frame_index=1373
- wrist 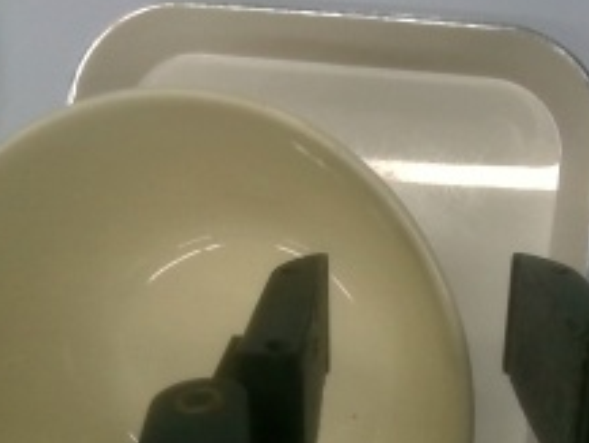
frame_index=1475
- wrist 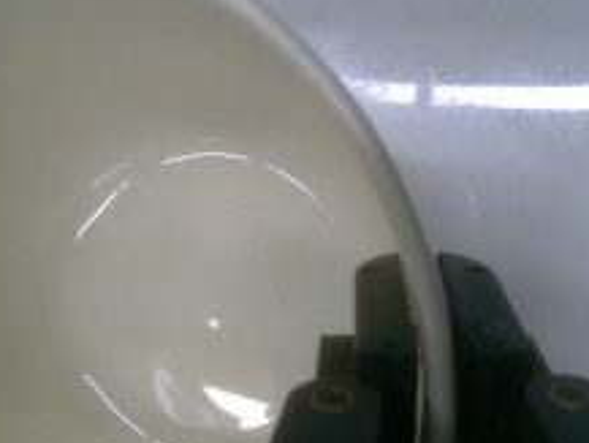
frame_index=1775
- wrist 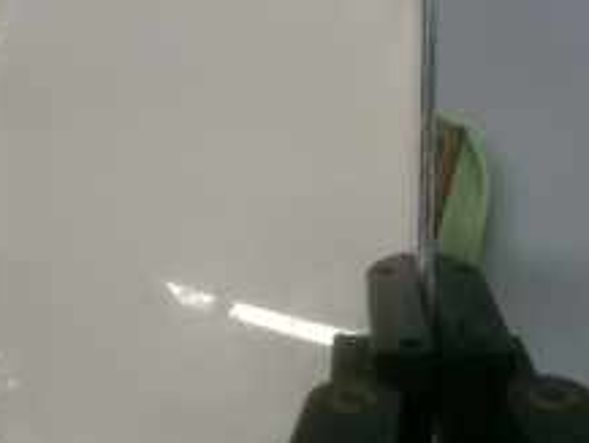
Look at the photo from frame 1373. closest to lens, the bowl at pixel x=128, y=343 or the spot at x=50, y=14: The bowl at pixel x=128, y=343
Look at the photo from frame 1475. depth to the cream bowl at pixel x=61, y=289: 17.2cm
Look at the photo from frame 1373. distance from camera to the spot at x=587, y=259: 15.1cm
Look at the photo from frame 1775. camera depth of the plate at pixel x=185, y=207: 15.0cm
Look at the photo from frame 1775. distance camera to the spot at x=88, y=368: 16.6cm
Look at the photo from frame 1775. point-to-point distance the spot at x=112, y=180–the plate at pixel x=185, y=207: 2.5cm
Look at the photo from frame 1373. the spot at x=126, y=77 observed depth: 19.4cm
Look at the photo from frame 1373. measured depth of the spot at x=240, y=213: 14.9cm
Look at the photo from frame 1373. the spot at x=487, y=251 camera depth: 16.3cm
